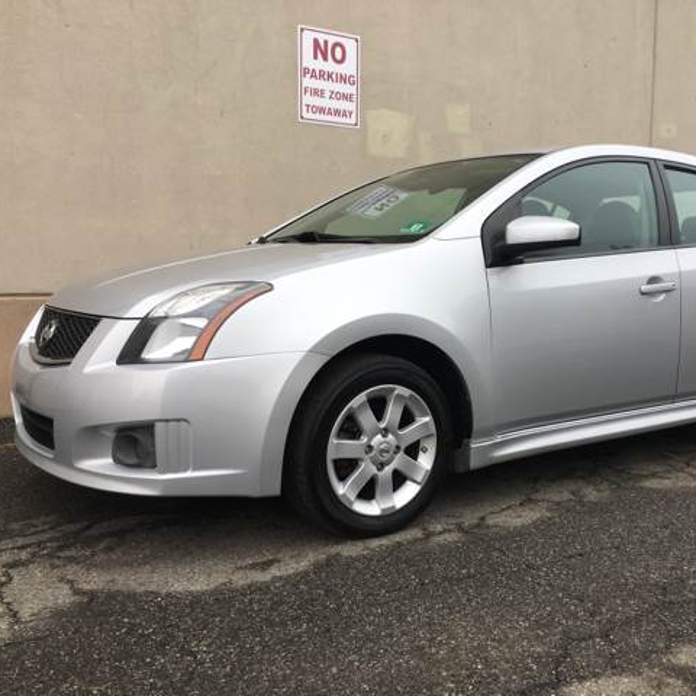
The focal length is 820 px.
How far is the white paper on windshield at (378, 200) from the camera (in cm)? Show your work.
Edges: (348, 210), (409, 194)
Physical size ≈ 30.7 cm
Size in the image = √((409 − 348)² + (210 − 194)²) = 63 px
Depth = focal length × physical size ÷ size in the image = 820 × 30.7 ÷ 63 = 399.6 cm
